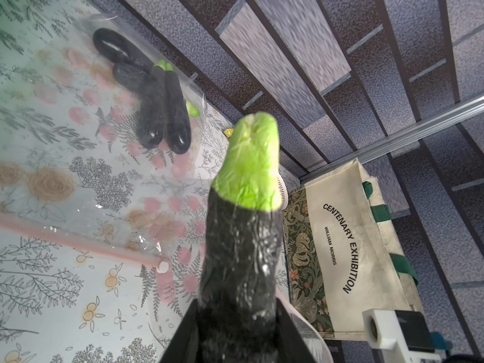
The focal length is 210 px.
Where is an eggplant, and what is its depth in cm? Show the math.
Location: (242, 255)
Edge pixels: (205, 243), (281, 246)
Span in the image = √((281 - 205)² + (246 - 243)²) = 76 px
Real span ≈ 2.6 cm
Depth = focal length · real span / span in the image = 210 · 2.6 / 76 = 7.2 cm
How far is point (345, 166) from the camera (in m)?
0.505
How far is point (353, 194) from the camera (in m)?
0.466
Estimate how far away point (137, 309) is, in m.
0.266
